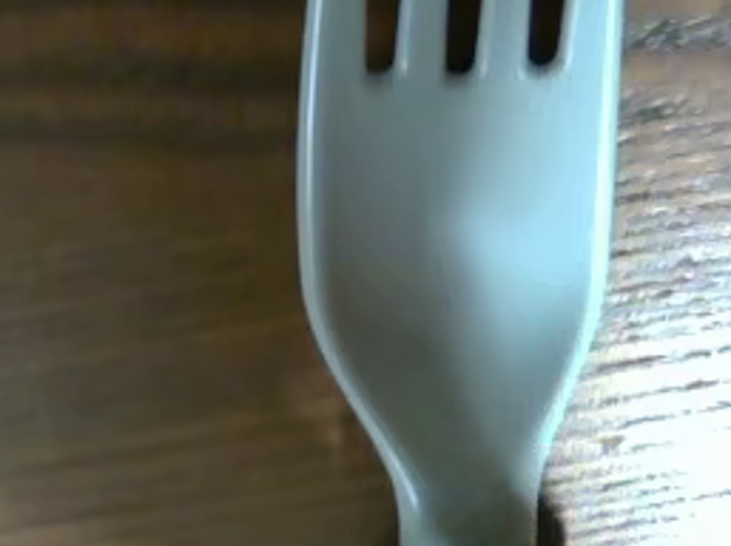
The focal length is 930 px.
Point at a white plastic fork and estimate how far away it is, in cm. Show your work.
Location: (453, 160)
Edge pixels: (302, 261), (603, 275)
Size in pixels = √((603 − 302)² + (275 − 261)²) = 301 px
True size ≈ 2.6 cm
Depth = focal length × true size / size in pixels = 930 × 2.6 / 301 = 8.0 cm
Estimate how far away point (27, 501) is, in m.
0.091
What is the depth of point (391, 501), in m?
0.092
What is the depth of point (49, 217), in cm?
7.9
